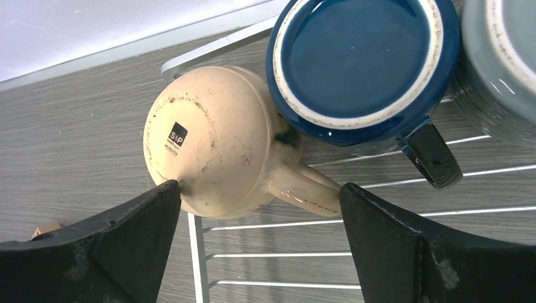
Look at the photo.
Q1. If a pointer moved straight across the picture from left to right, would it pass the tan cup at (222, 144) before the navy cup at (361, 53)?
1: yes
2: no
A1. 1

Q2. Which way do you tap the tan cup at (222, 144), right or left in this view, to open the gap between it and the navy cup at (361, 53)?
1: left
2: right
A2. 1

